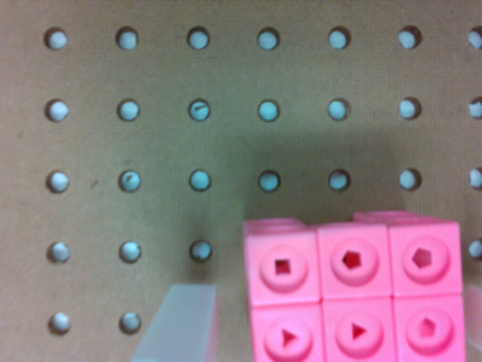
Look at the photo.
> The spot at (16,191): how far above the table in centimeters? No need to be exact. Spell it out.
Zero centimetres.
